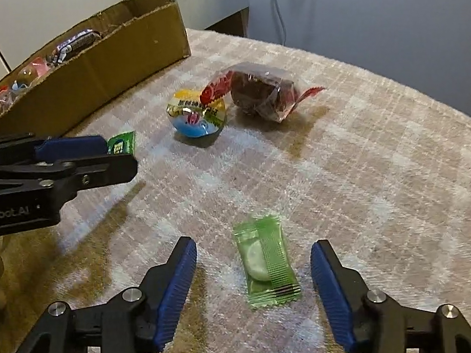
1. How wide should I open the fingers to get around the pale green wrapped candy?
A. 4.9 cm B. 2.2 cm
B.
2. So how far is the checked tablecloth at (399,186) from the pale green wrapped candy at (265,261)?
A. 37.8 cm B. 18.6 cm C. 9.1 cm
C.
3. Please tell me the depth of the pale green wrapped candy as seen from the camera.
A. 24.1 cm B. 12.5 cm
B.
